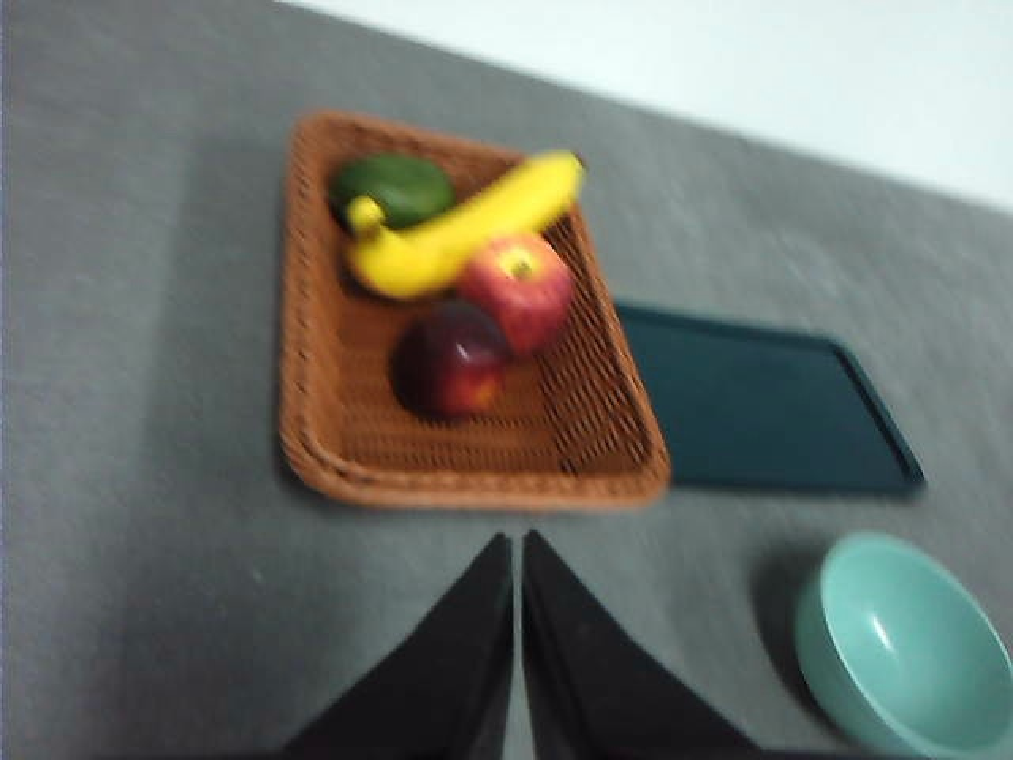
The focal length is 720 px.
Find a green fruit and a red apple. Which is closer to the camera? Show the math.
Green fruit: at (394, 187), depth ~ 44.7 cm
Red apple: at (519, 292), depth ~ 40.5 cm
Depths: 40.5 < 44.7
Closer to the camera: red apple
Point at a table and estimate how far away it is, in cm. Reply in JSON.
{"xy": [144, 521], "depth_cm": 32.1}
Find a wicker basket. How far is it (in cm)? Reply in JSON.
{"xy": [317, 467], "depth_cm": 30.0}
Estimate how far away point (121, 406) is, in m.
0.352
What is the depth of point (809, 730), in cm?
38.1
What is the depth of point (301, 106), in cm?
56.8
